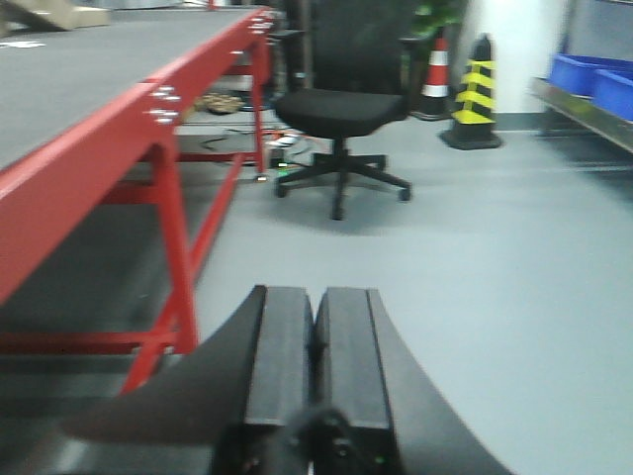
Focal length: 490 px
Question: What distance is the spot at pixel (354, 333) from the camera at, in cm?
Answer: roughly 10.2 cm

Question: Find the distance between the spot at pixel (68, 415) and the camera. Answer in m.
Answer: roughly 1.153 m

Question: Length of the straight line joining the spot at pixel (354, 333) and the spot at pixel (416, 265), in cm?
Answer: roughly 167.1 cm

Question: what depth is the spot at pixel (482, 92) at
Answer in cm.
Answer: roughly 268.7 cm

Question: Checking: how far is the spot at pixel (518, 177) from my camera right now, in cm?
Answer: roughly 238.7 cm

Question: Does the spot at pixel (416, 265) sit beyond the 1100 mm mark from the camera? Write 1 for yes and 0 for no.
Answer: 1

